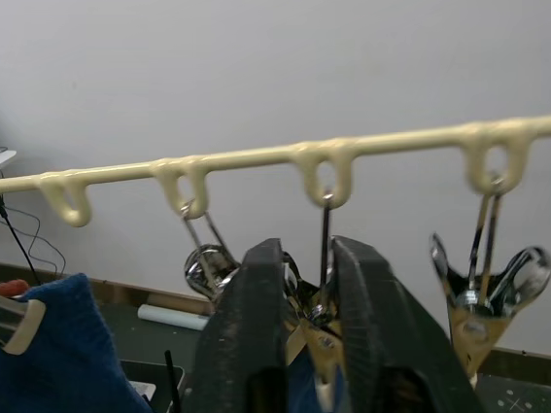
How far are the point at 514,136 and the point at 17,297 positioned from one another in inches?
7.61

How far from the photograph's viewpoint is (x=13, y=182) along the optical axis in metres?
0.153

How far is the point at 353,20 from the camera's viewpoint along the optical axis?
27.80 inches

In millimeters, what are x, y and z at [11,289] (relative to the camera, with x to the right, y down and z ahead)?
(-113, 35, 160)

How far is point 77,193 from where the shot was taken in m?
0.141

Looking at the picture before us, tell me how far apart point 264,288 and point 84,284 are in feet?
0.501

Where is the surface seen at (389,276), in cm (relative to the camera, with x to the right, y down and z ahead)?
(2.3, 1.4, 7.8)

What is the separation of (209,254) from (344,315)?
2.23 inches

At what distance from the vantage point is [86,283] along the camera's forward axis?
0.195 meters

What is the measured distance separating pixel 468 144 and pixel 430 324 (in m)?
0.070

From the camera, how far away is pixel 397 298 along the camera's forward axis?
7.2 cm

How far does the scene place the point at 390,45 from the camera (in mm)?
708

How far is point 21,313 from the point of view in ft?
0.518

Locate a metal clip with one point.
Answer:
(318, 318)

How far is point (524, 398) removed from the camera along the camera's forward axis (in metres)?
0.976
